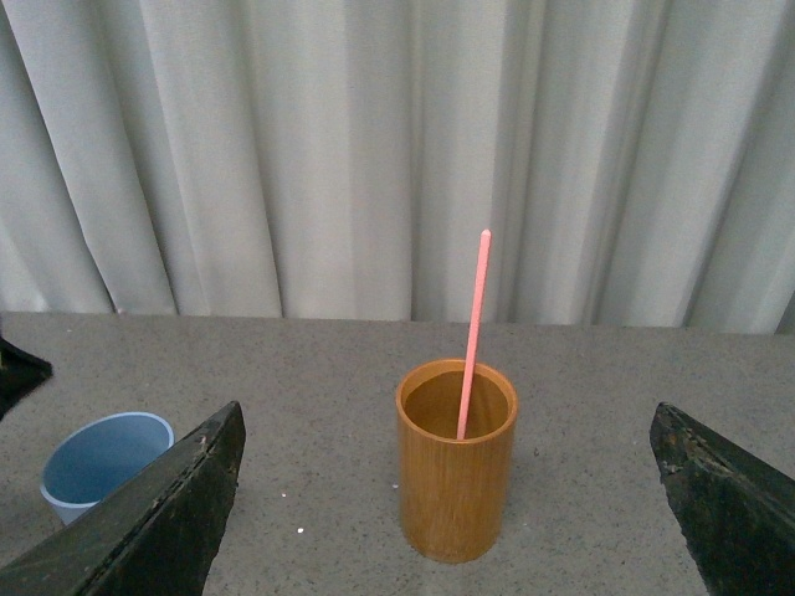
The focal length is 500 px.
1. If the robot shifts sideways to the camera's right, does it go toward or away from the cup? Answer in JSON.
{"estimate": "away from"}
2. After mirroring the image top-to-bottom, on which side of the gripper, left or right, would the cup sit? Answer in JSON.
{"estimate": "left"}
